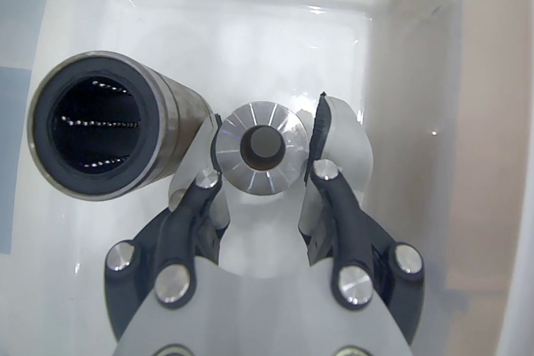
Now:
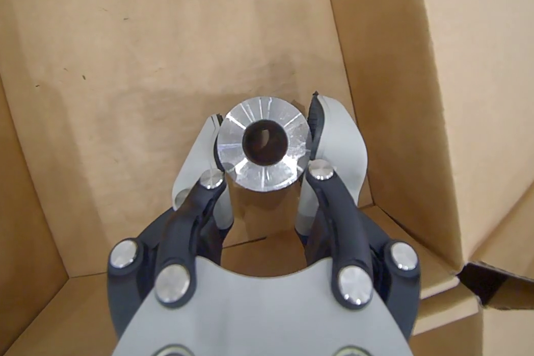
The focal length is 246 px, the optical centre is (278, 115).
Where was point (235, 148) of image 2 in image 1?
moved
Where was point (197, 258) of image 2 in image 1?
on the gripper
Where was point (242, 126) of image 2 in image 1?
moved
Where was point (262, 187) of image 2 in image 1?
moved
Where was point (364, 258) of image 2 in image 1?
on the gripper
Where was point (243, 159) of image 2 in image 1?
moved
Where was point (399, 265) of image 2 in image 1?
on the gripper
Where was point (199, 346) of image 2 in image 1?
on the gripper
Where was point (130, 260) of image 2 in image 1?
on the gripper
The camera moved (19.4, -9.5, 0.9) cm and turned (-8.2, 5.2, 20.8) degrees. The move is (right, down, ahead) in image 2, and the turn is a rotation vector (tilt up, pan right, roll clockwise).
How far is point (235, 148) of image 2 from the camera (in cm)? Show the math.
In image 1: it moved, so can't triangulate
Depth ≈ 10.1 cm
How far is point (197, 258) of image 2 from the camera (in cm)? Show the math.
In image 1: it moves with the camera, so can't triangulate
Depth ≈ 6.4 cm
